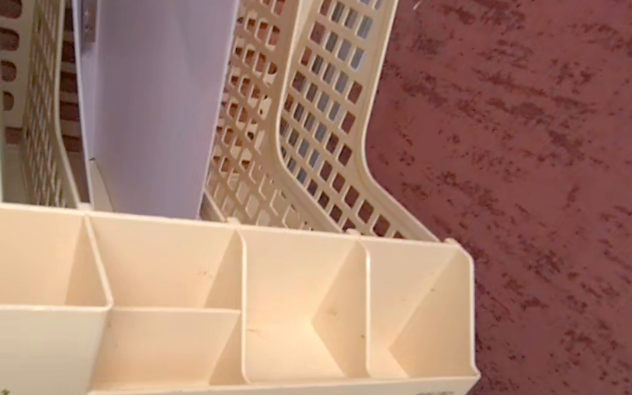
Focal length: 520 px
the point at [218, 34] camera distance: 24.5 cm
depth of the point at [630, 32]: 38.9 cm
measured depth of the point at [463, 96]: 46.7 cm
